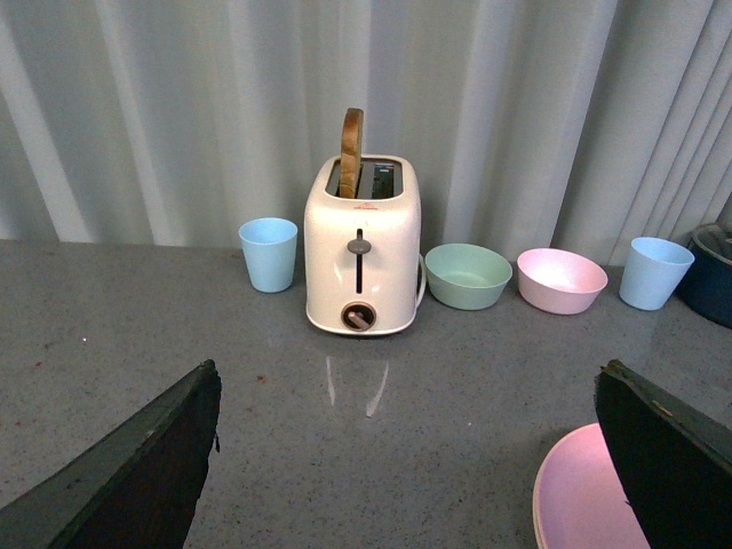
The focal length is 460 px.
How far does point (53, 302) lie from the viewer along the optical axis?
60.4 centimetres

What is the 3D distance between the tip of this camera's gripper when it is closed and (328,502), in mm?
318

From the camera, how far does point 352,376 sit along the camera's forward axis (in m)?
0.501

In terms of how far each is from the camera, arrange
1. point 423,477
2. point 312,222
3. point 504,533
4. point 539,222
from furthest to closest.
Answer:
point 539,222
point 312,222
point 423,477
point 504,533

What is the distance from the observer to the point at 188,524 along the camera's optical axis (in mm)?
86

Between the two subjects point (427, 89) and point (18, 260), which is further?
point (18, 260)

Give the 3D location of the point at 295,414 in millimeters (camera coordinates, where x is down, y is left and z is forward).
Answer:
(132, 69, 452)

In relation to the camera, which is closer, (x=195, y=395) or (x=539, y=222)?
(x=195, y=395)

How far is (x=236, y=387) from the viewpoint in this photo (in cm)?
48.2

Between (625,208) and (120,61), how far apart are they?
0.727 meters

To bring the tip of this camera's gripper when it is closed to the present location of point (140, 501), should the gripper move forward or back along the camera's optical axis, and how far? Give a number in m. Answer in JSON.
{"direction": "back", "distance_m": 0.033}

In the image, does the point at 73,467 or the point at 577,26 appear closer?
the point at 73,467

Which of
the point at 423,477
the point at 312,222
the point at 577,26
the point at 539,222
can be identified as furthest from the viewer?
the point at 539,222

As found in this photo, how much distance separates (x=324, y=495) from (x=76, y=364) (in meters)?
0.327

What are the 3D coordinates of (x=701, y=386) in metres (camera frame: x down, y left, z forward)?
(0.117, -0.374, 0.503)

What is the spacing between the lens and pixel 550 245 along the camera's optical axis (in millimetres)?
750

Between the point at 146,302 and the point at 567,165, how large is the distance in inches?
24.02

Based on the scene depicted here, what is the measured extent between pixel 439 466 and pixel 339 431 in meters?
0.098

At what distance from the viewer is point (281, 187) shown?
697mm

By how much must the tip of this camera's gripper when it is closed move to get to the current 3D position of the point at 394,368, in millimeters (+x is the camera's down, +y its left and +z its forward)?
(77, -23, 412)

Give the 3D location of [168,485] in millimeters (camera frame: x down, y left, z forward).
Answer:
(35, 33, 77)

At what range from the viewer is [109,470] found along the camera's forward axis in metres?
0.066

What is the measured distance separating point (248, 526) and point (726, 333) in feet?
2.041

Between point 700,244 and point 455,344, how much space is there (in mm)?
379

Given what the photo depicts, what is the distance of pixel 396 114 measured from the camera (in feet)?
2.161

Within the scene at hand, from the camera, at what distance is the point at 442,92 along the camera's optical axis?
621 mm

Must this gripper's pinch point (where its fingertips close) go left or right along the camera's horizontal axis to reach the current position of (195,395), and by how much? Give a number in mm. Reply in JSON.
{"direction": "left", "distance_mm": 40}
